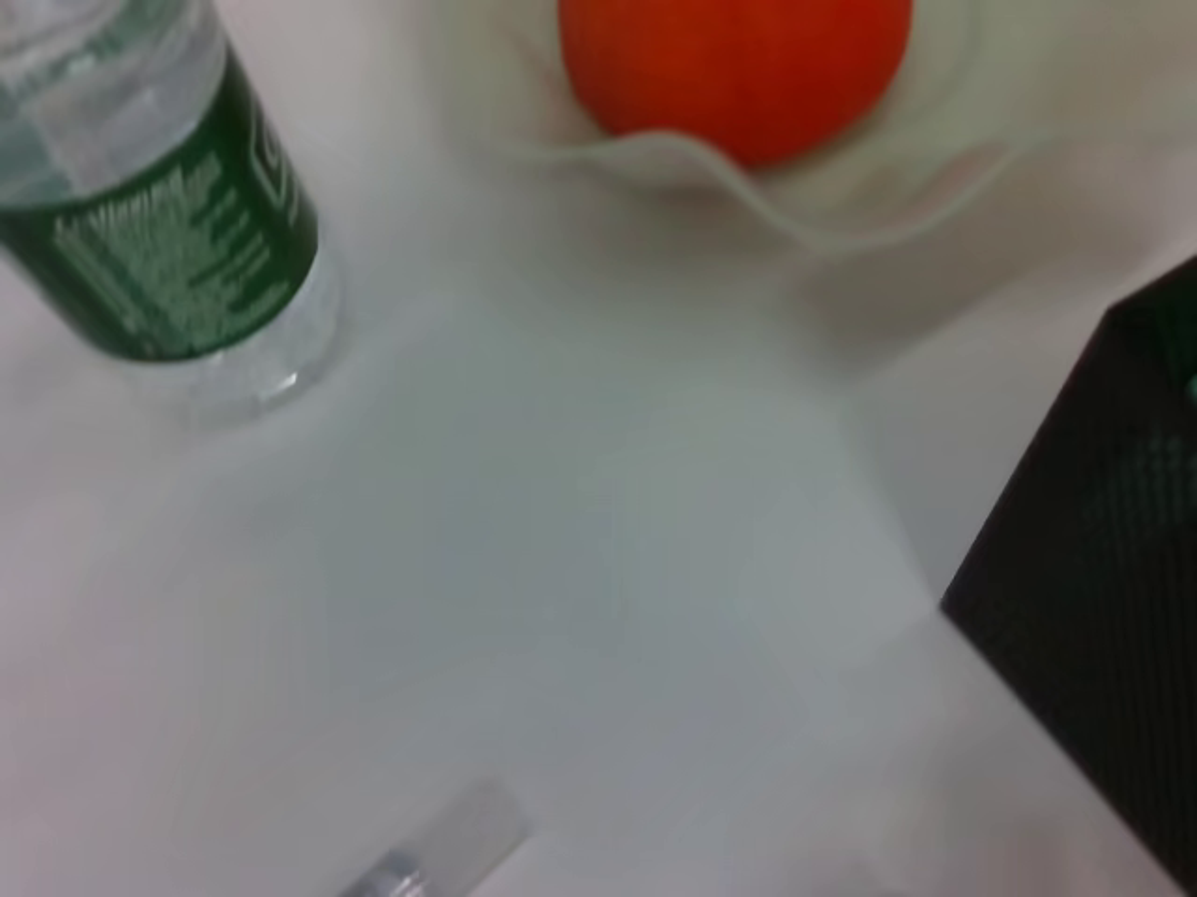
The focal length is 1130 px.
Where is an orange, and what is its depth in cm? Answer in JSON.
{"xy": [762, 79], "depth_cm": 25.0}
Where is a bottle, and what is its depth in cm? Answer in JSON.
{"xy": [159, 219], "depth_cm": 20.4}
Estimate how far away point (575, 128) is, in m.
0.30
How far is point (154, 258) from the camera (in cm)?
21.1
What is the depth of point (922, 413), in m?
0.25
